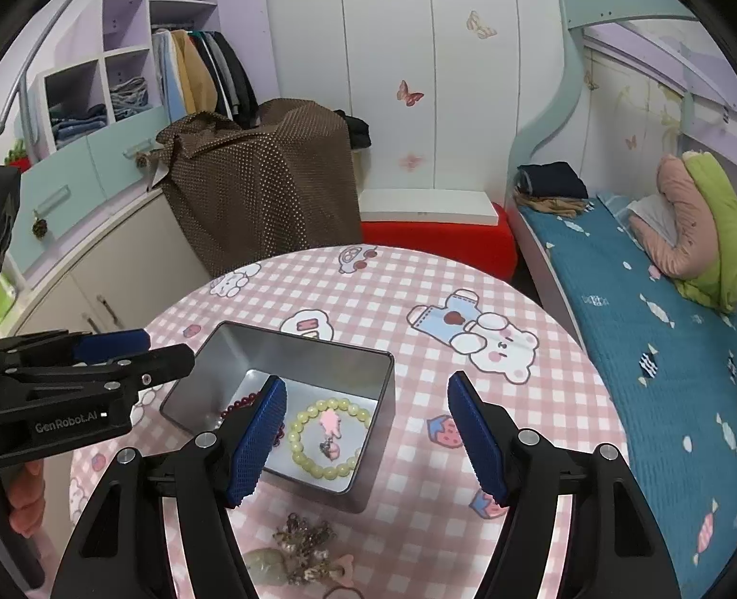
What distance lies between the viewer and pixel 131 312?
2.213 feet

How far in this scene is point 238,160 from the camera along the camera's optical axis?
69.5 centimetres

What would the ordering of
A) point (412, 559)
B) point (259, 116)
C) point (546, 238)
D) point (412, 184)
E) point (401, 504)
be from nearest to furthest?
point (412, 559)
point (401, 504)
point (546, 238)
point (259, 116)
point (412, 184)

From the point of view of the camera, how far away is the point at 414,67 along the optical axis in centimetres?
103.6

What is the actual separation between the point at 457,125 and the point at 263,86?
3.158ft

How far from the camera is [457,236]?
1.199 m

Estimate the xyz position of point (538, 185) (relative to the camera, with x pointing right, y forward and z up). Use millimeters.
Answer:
(730, 1048, 492)

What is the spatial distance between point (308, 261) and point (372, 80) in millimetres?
1211

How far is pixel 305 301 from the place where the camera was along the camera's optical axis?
337mm

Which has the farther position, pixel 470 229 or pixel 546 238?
pixel 470 229

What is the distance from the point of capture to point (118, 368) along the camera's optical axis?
0.089m

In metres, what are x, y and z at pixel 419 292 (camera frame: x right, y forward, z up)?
(0.057, 0.330, 0.008)

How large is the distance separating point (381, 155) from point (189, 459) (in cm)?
152.1

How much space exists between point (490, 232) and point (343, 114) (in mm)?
788

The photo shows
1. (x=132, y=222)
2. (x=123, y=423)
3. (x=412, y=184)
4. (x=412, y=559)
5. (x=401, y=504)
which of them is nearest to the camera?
(x=123, y=423)

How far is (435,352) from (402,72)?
1361 mm

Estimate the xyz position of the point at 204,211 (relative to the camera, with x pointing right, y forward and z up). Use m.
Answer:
(-0.537, 0.838, 0.294)

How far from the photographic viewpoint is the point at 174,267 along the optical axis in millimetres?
867

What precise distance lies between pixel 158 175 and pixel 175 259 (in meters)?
0.306

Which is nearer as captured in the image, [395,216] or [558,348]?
[558,348]

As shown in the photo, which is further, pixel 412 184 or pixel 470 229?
pixel 412 184

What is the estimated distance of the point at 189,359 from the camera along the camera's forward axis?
0.138 metres

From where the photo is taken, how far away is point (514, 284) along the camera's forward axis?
1311mm
